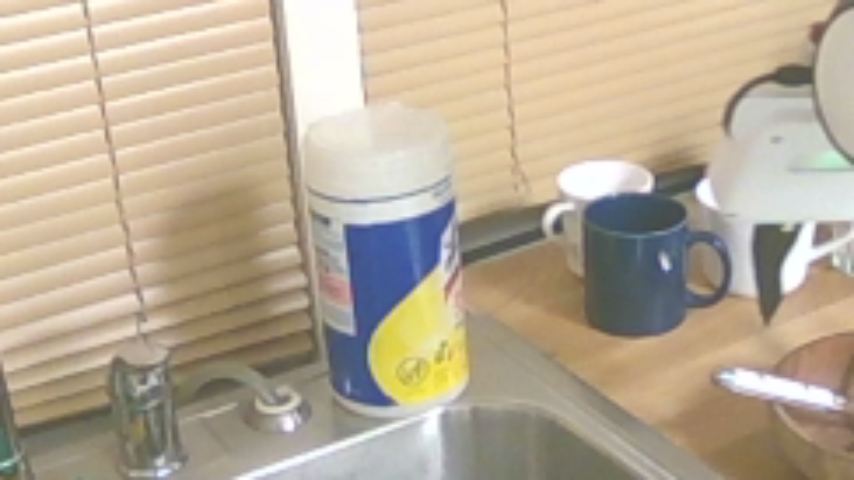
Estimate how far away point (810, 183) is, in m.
0.726
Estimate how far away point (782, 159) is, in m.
0.712
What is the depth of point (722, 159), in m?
0.726
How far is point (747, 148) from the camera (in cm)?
70.6
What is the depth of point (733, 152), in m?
0.714
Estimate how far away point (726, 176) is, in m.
0.721
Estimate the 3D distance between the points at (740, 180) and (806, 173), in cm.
3.5
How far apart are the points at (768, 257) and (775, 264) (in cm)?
0.8
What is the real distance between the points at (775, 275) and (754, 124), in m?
0.122
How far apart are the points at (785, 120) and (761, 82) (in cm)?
2.3
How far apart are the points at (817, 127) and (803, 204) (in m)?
0.055
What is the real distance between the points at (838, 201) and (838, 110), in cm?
18.1
